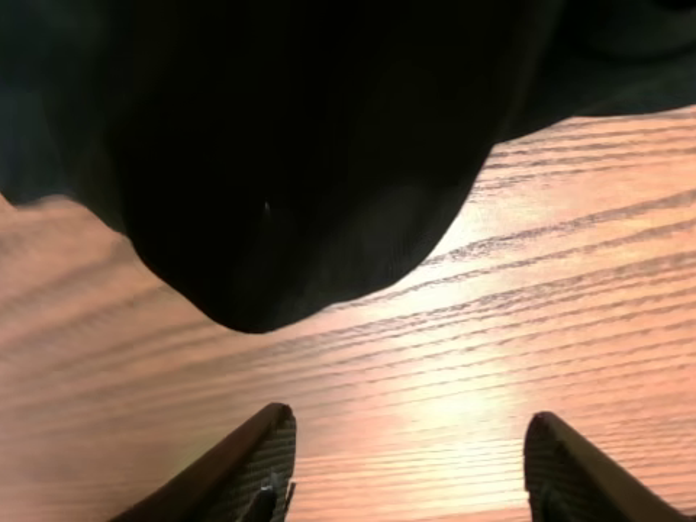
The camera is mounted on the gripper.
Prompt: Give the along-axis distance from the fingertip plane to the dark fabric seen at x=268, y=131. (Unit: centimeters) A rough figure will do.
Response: The dark fabric seen at x=268, y=131 is 4 cm ahead.

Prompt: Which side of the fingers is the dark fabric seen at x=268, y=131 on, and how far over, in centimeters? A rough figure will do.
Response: I'd say 3 cm left.

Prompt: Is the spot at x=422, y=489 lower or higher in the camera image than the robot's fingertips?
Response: The spot at x=422, y=489 is lower in the camera image.

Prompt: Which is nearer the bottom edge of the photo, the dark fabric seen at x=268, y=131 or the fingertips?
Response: The fingertips are nearer the bottom of the photo than the dark fabric seen at x=268, y=131.

